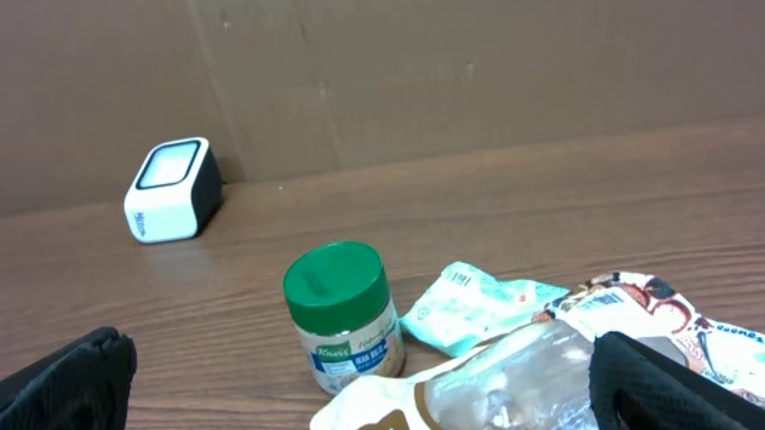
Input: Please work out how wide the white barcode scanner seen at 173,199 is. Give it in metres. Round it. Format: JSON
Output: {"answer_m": 0.12}
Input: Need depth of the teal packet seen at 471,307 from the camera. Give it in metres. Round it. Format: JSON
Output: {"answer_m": 0.33}
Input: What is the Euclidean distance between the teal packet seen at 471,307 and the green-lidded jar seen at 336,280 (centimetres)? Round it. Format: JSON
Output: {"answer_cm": 11}
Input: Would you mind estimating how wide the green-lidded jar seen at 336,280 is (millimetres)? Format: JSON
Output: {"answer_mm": 61}
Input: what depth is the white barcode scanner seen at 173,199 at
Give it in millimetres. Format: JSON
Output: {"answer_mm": 542}
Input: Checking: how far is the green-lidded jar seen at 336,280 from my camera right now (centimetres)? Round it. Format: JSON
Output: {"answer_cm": 29}
